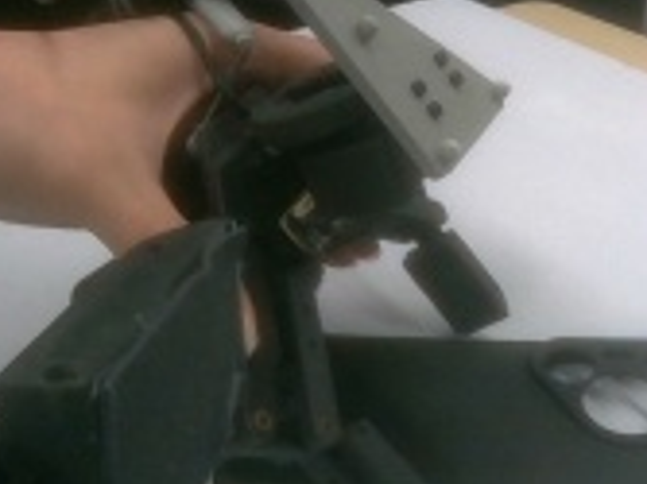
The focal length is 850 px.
- what is distance of the point at <428, 435> to the camera
[centimetres] Leave out the unit.
= 27.3
- The point at <532, 311> is it farther from camera than the point at <1, 152>?
= Yes.
- Quick one: the point at <513, 13> or the point at <226, 106>, which is farther out from the camera?
= point at <513, 13>
- Determine the distance from the point at <1, 152> to the point at <428, 435>. [centimetres] Leave out the unit.
= 15.0
- What's the camera's distance to the point at <509, 389> (centimetres)? Leave out the unit.
= 28.6
